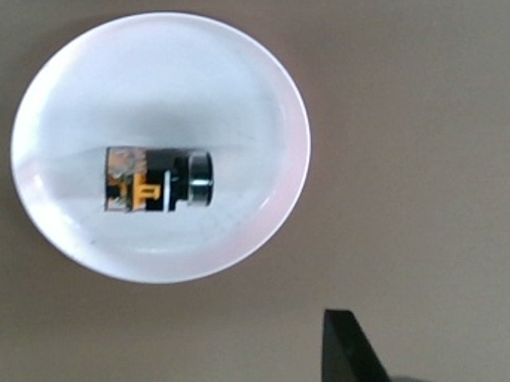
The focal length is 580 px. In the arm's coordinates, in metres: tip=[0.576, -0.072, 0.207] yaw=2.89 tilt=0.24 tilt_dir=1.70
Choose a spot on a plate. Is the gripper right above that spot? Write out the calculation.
Plate: pixel (155, 81)
Spot straight below the gripper: (144, 97)
Gap right in the image ≈ 0.007 m
Gap up in the image ≈ 0.011 m
Image right, in the arm's axes = (cos(yaw), sin(yaw)) = (cos(2.89), sin(2.89)) = (-0.969, 0.249)
Image up, in the arm's axes = (-sin(yaw), cos(yaw)) = (-0.249, -0.969)
Move = gap right * image right + gap up * image up = 0.007 * (-0.969, 0.249) + 0.011 * (-0.249, -0.969) = (-0.010, -0.009) m
Goal = tip + move = (0.576, -0.072) + (-0.010, -0.009) = (0.566, -0.081) m
Distance to move = sqrt((-0.010)^2 + (-0.009)^2) = 0.013 m
Lined up (within 0.02 m)? 0.013 < 0.02, so yes
